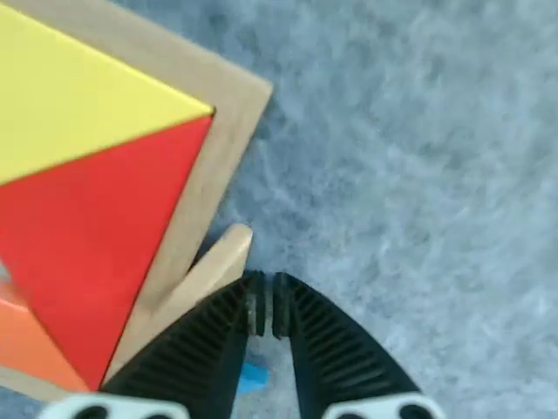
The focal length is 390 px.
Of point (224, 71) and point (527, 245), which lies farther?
point (527, 245)

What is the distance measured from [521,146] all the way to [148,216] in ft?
0.316

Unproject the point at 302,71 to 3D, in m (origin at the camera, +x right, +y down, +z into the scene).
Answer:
(0.003, -0.034, 0.096)

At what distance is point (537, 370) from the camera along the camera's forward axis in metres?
0.126

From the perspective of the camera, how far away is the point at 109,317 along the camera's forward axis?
4.40 inches

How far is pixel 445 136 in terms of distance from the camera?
0.328ft

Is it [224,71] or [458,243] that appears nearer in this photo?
[224,71]

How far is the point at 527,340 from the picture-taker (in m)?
0.122

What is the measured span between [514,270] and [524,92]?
49 mm

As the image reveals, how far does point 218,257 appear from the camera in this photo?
105mm

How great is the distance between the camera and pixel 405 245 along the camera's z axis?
0.111m

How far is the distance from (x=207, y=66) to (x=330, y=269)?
6.4cm

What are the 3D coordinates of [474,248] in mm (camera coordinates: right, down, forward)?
(52, 11, 111)

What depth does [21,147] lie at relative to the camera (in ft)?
0.310

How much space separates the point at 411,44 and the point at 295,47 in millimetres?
27

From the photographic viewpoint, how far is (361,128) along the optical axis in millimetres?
100

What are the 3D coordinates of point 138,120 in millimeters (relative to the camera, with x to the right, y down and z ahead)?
(-35, -21, 92)

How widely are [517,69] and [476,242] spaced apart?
0.045 m

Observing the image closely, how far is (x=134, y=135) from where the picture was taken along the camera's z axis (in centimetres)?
9.3

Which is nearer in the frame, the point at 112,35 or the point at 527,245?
the point at 112,35
